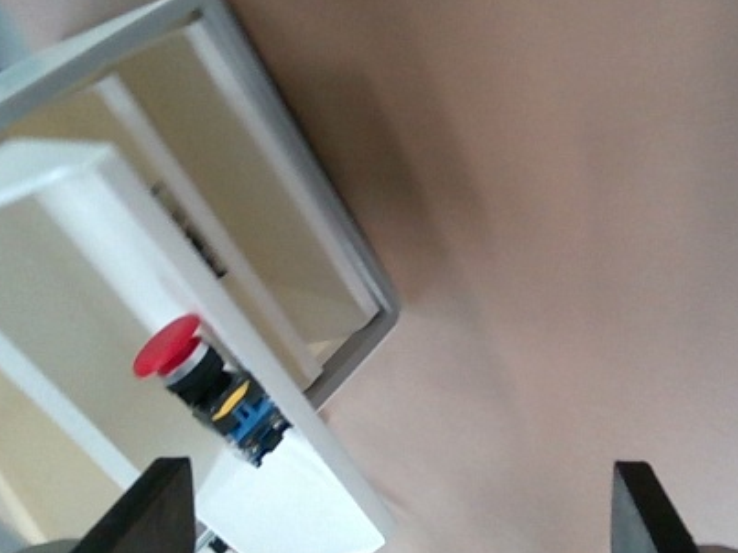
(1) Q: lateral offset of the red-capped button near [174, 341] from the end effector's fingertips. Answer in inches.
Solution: Left 4.8 inches.
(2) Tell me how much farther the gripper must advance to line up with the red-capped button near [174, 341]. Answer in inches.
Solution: 7.0 inches.
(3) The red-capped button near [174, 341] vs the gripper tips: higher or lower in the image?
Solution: Higher.
